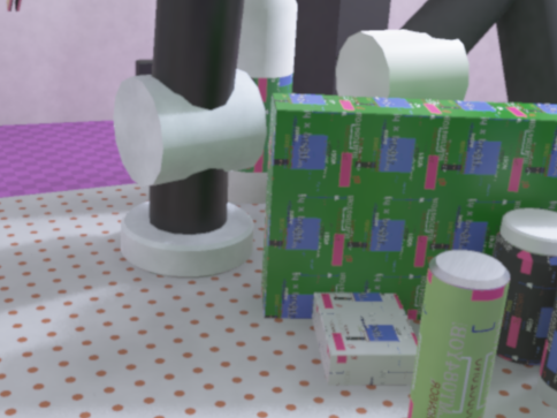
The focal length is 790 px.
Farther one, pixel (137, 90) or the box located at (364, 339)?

pixel (137, 90)

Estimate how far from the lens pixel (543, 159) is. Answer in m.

0.665 m

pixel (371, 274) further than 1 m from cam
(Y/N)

N

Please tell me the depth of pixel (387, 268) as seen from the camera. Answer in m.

0.694 m

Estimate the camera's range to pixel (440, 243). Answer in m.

0.688 m

